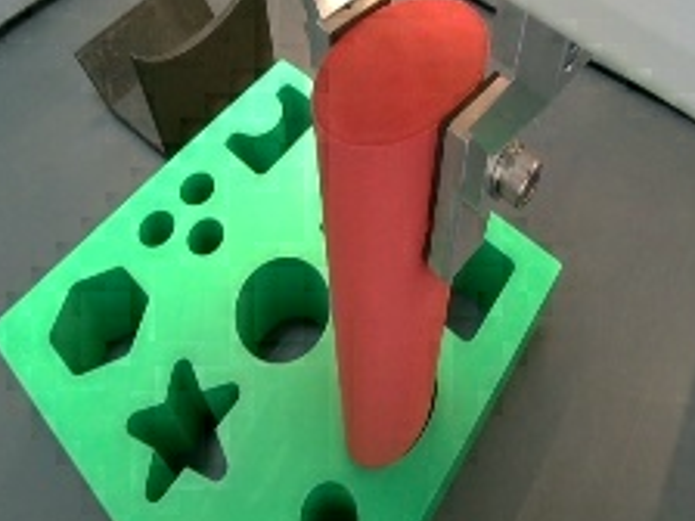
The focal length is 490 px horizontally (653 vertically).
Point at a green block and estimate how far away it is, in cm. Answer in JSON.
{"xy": [159, 355], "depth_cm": 25.6}
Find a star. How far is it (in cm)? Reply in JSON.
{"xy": [181, 429], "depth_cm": 26.5}
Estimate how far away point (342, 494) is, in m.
0.23
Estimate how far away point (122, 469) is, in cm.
23.0
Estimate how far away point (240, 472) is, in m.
0.23
